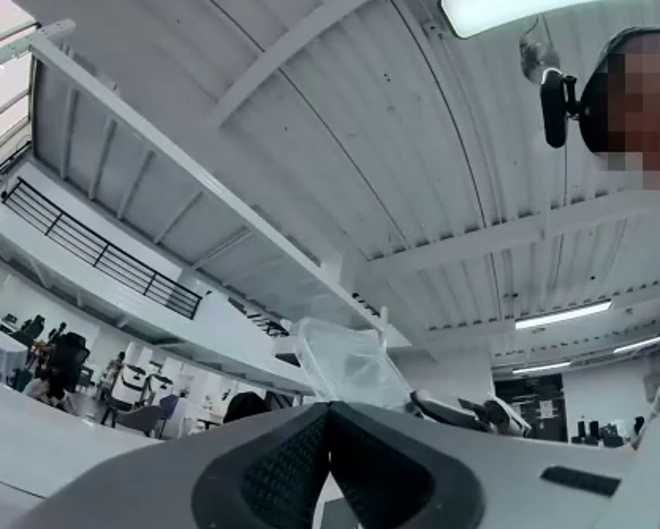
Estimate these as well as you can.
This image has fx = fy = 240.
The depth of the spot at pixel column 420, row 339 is 11.7 ft.
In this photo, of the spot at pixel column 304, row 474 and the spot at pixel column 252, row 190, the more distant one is the spot at pixel column 252, row 190.
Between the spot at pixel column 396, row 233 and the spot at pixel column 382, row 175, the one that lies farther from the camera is the spot at pixel column 396, row 233.
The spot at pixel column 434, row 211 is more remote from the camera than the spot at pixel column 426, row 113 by 2.0 ft.
